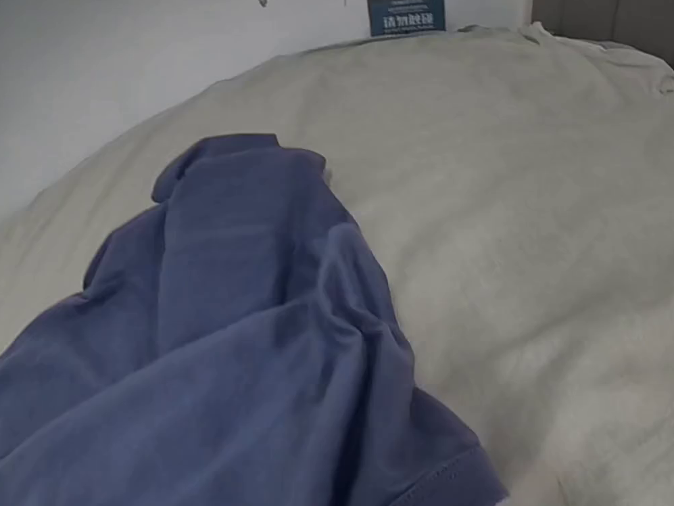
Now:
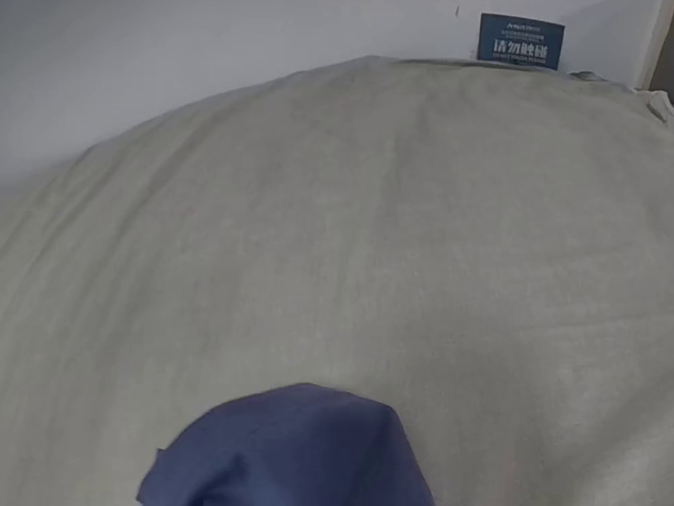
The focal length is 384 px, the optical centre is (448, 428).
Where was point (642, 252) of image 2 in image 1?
[507, 112]
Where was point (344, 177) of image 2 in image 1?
[268, 126]
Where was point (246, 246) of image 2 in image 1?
hidden
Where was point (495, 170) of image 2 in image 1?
[384, 95]
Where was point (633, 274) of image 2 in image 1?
[498, 123]
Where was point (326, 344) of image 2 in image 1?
hidden
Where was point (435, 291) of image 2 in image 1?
[342, 160]
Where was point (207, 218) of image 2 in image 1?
hidden
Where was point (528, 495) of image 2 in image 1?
[424, 237]
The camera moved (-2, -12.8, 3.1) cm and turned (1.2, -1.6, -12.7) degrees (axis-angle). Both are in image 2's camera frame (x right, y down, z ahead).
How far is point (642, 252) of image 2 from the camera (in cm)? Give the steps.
In image 1: (507, 112)
Lens distortion: too large to triangulate
Depth ~ 23.3 cm
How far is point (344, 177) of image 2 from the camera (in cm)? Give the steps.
In image 1: (268, 126)
Lens distortion: too large to triangulate
Depth ~ 26.1 cm
